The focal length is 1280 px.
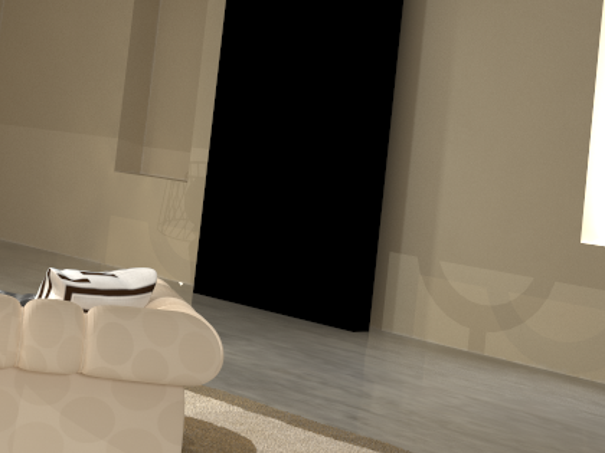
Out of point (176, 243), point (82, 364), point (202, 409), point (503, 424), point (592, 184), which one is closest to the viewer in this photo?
point (82, 364)

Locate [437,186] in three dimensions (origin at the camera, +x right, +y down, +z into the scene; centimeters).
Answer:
(68, -21, 667)

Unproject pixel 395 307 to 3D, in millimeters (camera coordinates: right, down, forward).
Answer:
(470, 407, 6824)

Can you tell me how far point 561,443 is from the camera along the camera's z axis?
15.0 feet

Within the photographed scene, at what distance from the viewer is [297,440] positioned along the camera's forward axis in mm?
3961

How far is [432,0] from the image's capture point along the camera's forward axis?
671cm

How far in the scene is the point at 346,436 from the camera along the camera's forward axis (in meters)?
4.12

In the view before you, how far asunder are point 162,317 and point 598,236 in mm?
4257

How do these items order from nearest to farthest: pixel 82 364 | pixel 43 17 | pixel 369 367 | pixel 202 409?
1. pixel 82 364
2. pixel 202 409
3. pixel 369 367
4. pixel 43 17

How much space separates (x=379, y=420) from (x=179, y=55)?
430 cm

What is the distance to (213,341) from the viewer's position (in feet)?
7.66

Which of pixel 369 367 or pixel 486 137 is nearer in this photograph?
pixel 369 367

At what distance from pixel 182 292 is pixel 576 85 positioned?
253cm

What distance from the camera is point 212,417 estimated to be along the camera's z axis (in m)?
4.10

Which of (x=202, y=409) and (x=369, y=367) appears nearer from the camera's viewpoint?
(x=202, y=409)

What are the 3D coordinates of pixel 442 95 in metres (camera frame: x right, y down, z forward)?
(0.72, -0.68, 6.66)

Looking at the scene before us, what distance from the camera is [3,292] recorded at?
8.24 ft

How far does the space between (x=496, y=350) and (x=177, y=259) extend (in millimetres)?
2260

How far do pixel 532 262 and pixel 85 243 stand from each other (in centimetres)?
332

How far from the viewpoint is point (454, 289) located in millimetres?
6592

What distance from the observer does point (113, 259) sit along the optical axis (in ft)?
27.2

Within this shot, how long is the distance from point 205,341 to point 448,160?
4.43 meters

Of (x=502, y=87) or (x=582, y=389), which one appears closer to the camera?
(x=582, y=389)
